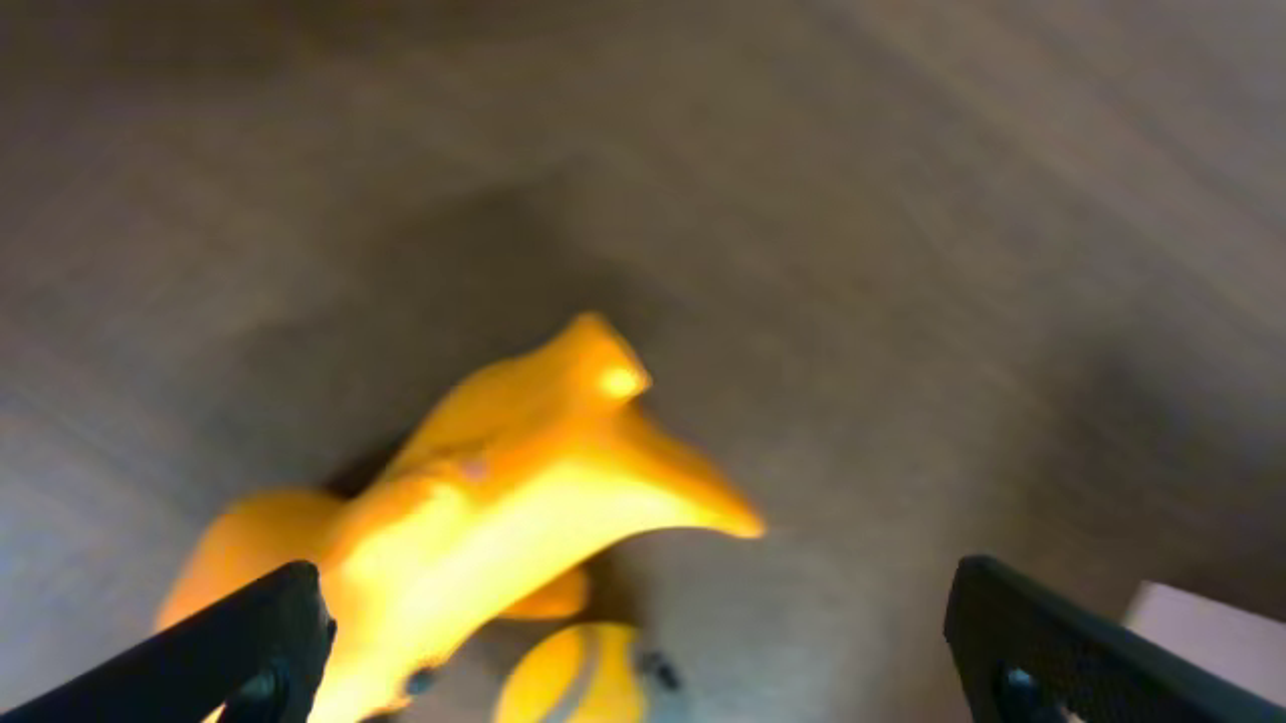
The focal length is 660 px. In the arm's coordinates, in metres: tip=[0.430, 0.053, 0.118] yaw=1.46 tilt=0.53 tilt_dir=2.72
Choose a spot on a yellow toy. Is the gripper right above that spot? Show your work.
Yellow toy: pixel (537, 472)
Spot straight below the gripper: (589, 509)
Offset right in the picture ≈ -0.013 m
Offset up in the picture ≈ 0.010 m
Picture right, in the arm's axes = (cos(yaw), sin(yaw)) = (cos(1.46), sin(1.46)) = (0.111, 0.994)
Picture up, in the arm's axes = (-sin(yaw), cos(yaw)) = (-0.994, 0.111)
Move = offset right × picture right + offset up × picture up = -0.013 × (0.111, 0.994) + 0.010 × (-0.994, 0.111) = (-0.011, -0.012) m
Target = tip + move = (0.430, 0.053) + (-0.011, -0.012) = (0.419, 0.041) m
Length of the move = √((-0.011)² + (-0.012)²) = 0.016 m
Lined up (within 0.02 m)? 0.016 < 0.02, so yes
